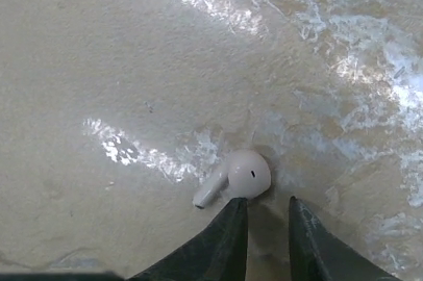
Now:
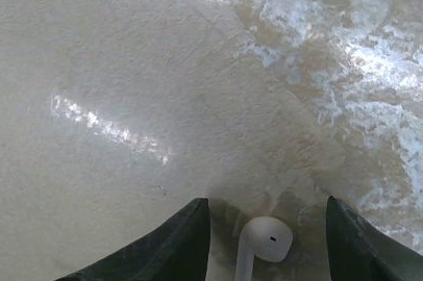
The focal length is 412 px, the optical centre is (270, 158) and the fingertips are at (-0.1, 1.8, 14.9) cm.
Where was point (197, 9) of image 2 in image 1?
out of view
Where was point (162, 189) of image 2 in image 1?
[148, 107]
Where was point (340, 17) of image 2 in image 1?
out of view
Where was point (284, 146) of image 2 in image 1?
[268, 61]
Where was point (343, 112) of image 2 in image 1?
[327, 27]
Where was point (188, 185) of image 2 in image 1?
[173, 103]
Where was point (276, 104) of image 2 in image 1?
[261, 19]
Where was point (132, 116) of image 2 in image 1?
[123, 33]
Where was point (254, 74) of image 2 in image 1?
out of view
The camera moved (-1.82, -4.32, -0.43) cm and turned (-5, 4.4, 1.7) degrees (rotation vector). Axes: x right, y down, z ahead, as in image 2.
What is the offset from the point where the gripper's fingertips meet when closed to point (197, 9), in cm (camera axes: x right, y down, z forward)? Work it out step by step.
Same point in image 1: out of view, so can't triangulate
Estimated depth ~ 14.1 cm
Right of the camera = (x - centre x) * depth / focal length = (197 - 270) * 14.1 / 412 = -2.5 cm
Down from the camera = (y - centre y) * depth / focal length = (9 - 158) * 14.1 / 412 = -5.1 cm
From the fingertips = (right, down, depth) - fingertips = (-2.5, -5.1, 14.1) - (-0.1, 1.8, 14.9) = (-2.4, -6.9, -0.8) cm
Between the fingers? no
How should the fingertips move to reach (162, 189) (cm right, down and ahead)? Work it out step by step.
Same point in image 1: (148, 107)
Lens distortion: small
With the camera's turn undone = (148, 107) rotated by (5, -4.4, -1.7) degrees = (109, 72)
Disparity in y = 72 - 189 = -117 px
Pixels from centre = 72 - 158 = -86 px
Depth = (focal length * move down - pixels from centre * move ahead) / disparity = (412 * (-4.32) - (-86) * (-0.43)) / (-117) = (-1779.84 - 36.98) / (-117) = -1816.82 / (-117) = 15.5 cm
Right of the camera = (x - centre x) * depth / focal length = (162 - 270) * 15.5 / 412 = -4.1 cm
Down from the camera = (y - centre y) * depth / focal length = (189 - 158) * 15.5 / 412 = 1.2 cm
From the fingertips = (right, down, depth) - fingertips = (-4.1, 1.2, 15.5) - (-0.1, 1.8, 14.9) = (-4.0, -0.6, 0.6) cm
Between the fingers? maybe
